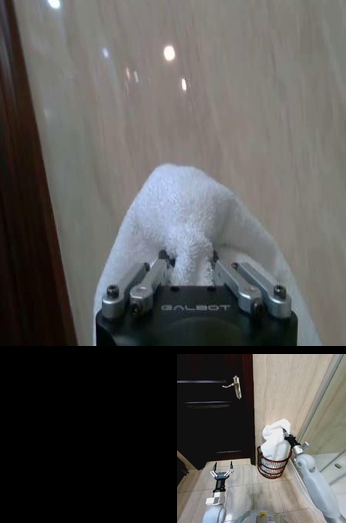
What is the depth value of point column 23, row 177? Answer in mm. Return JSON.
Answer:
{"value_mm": 366}
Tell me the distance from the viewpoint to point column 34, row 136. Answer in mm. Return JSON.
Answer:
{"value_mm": 368}
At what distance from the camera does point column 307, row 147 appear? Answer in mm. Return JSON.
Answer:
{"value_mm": 312}
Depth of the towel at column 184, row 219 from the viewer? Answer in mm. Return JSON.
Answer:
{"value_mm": 194}
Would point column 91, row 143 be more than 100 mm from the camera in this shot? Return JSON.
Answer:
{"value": true}
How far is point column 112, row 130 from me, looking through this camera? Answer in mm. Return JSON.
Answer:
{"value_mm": 357}
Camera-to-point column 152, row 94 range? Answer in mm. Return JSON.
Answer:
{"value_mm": 349}
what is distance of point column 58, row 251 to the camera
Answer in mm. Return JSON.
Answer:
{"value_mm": 362}
